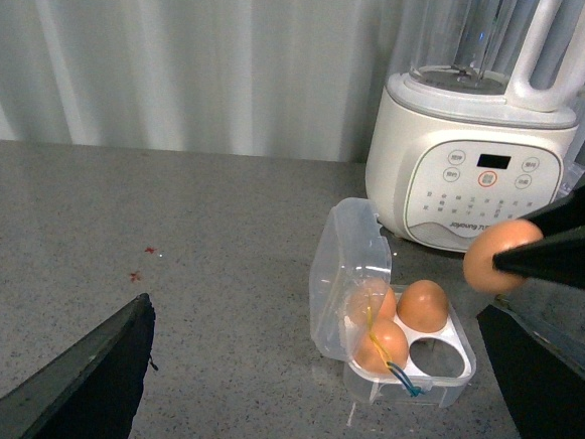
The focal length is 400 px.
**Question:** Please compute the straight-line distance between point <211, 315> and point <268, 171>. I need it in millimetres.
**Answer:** 341mm.

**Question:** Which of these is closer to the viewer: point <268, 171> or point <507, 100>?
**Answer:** Point <507, 100>.

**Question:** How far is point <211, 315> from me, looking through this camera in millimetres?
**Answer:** 376mm.

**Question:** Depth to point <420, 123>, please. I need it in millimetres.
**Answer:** 418mm.

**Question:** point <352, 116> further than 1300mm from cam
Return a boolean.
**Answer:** False

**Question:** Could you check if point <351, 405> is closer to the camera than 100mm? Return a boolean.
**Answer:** False

